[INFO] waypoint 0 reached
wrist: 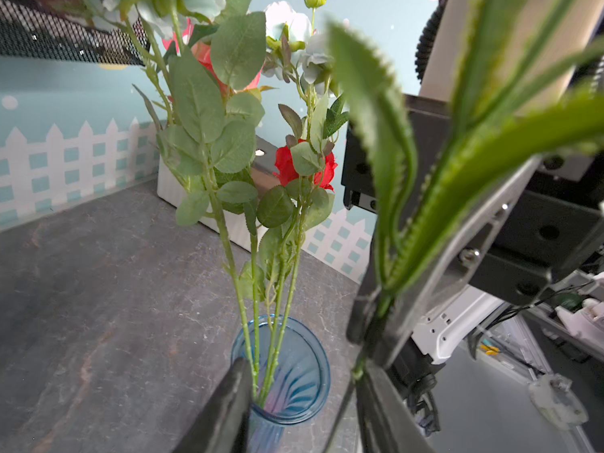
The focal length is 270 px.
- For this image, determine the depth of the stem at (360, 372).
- Roughly 0.088 m.
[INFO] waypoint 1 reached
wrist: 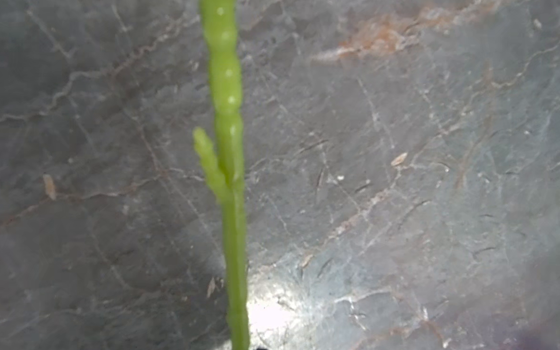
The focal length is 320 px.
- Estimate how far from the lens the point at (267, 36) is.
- Roughly 0.097 m.
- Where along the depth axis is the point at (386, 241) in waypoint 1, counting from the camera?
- Roughly 0.123 m.
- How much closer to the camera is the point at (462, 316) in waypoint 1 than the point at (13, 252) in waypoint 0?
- 0.319 m.
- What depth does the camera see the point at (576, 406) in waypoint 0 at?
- Roughly 0.663 m.
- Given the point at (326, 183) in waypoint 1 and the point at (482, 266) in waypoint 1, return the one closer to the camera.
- The point at (326, 183) in waypoint 1.
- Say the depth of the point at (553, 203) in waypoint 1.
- Roughly 0.155 m.
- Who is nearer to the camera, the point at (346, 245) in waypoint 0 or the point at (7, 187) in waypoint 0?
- The point at (7, 187) in waypoint 0.
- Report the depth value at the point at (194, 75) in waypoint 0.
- Roughly 0.175 m.
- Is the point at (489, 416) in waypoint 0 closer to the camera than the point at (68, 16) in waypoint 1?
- No.
